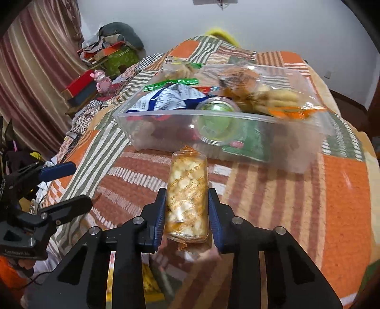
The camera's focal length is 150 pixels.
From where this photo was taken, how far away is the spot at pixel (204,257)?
about 4.3in

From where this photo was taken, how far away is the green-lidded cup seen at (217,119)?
about 4.9in

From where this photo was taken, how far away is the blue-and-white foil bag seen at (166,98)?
about 6.7in

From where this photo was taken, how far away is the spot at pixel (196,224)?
about 3.6in

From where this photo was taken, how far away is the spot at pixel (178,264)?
about 4.3in

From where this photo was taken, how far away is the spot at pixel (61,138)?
about 47.9in

